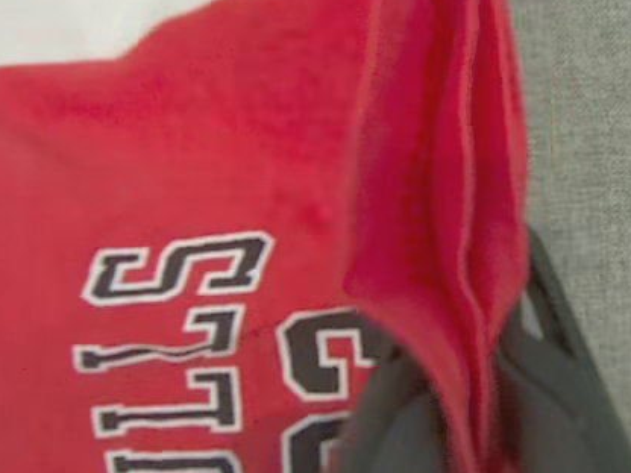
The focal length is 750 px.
Depth to the spot at <205, 181>, please. Use a full sentence.
From the viewpoint of this photo, the spot at <205, 181> is 137 mm away.
Tell me if the spot at <113, 197> is nearer to the camera than 300 mm.
yes
Give an estimate of the distance between the spot at <17, 146> and the spot at <205, 181>. Use a full sentence.
Measured point to point, the spot at <17, 146> and the spot at <205, 181> are 37 mm apart.
Estimate the true distance between the spot at <113, 197> and the spot at <47, 100>. Reply in plain English.
Straight-line distance, the spot at <113, 197> to the spot at <47, 100>: 27 mm.
Give the depth of the spot at <17, 146> relative to the camera. Use a full sentence.
The camera is separated from the spot at <17, 146> by 148 mm.
Estimate how far from the lens the spot at <164, 129> is. Use a full sentence.
The range from the camera to the spot at <164, 129> is 142 mm.
